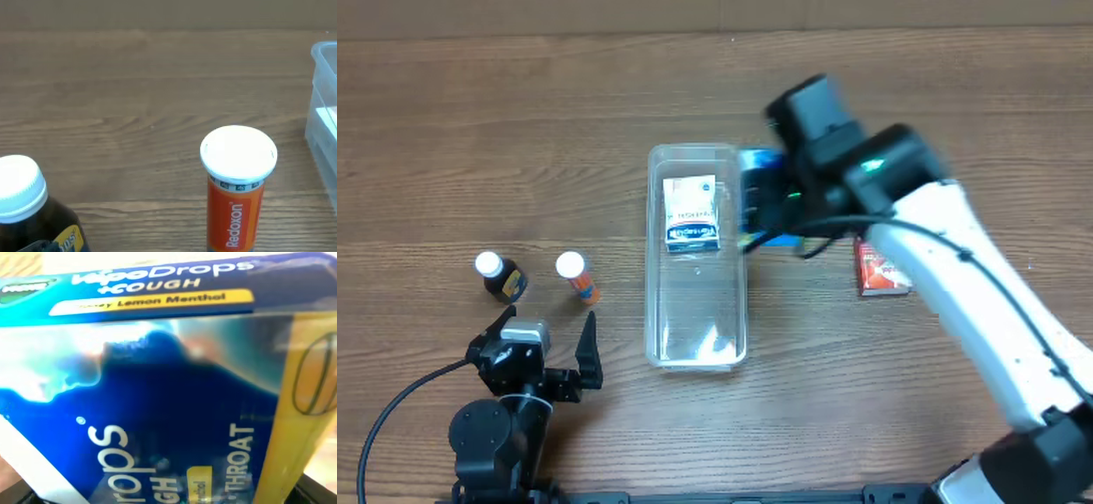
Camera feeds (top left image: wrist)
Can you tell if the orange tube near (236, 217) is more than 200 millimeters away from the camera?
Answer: no
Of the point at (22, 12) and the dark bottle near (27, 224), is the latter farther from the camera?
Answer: no
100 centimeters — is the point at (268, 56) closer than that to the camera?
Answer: yes
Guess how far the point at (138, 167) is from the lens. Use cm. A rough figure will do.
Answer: I'd say 34 centimeters.
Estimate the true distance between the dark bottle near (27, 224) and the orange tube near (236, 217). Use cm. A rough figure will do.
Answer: Looks like 11 centimeters.
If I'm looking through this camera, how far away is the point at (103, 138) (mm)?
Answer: The camera is 377 millimeters from the point at (103, 138).
